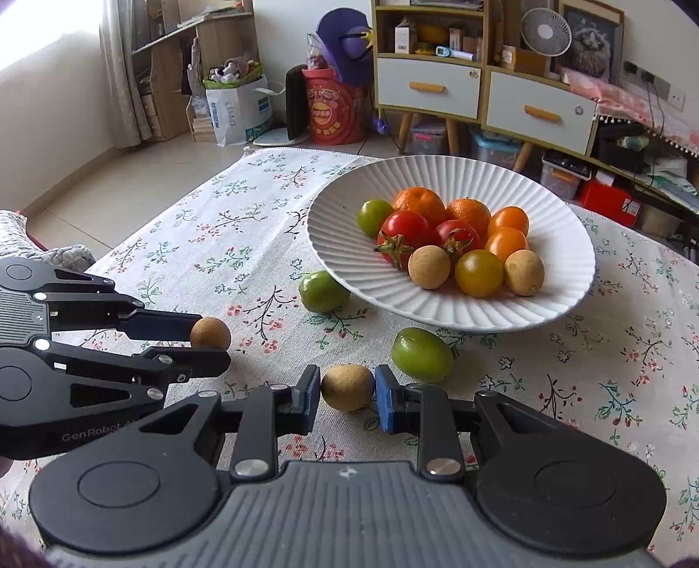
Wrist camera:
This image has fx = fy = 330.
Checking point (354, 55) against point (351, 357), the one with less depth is point (351, 357).
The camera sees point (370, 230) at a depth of 8.8 inches.
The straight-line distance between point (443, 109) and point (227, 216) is 36.9 inches.
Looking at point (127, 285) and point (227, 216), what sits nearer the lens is point (127, 285).
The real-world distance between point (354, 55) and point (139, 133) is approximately 60.3 inches.
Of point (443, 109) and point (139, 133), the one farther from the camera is point (139, 133).
